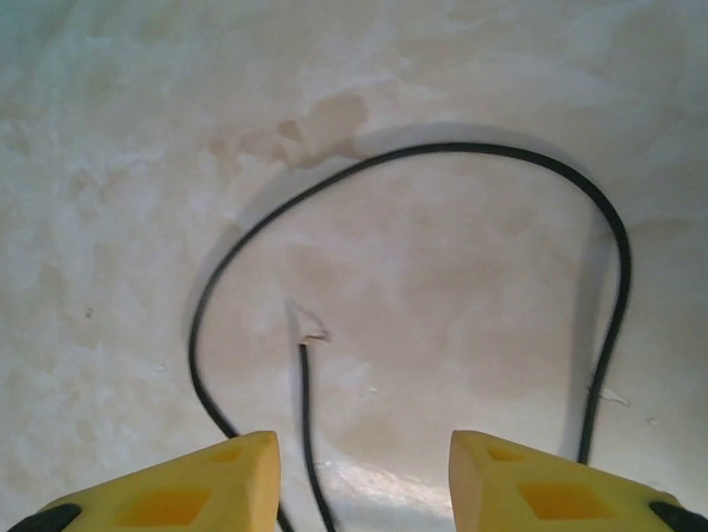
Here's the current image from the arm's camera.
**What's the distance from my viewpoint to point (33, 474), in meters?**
Around 0.257 meters.

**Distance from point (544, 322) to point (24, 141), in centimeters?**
Roughly 29.3 centimeters.

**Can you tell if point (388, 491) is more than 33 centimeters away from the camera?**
no

